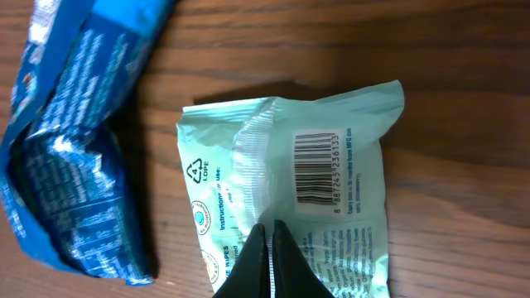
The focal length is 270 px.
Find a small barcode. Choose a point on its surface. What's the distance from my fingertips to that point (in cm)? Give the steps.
Where the fingertips would meet: at (262, 246), depth: about 9.5 cm
Small barcode: at (315, 168), depth: about 10.3 cm
Ahead = object depth - fingertip depth = 10.3 - 9.5 = 0.8 cm
Right of the fingertips: about 2.1 cm
Down from the fingertips: about -2.7 cm
Total distance = sqrt(ahead^2 + right^2 + down^2) = sqrt(0.8^2 + 2.1^2 + (-2.7)^2) = 3.5 cm
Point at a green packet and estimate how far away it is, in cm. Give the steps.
Pixel: (282, 160)
Edge pixels: (186, 185), (385, 189)
Apparent span = sqrt((385 - 186)^2 + (189 - 185)^2) = 199 px
True span: about 8.4 cm
Distance from the camera = focal length * true span / apparent span = 270 * 8.4 / 199 = 11.4 cm
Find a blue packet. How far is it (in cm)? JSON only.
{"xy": [69, 199], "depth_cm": 11.3}
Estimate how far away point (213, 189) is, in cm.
12.0
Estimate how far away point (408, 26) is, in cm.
9.3
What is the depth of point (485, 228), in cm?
9.7
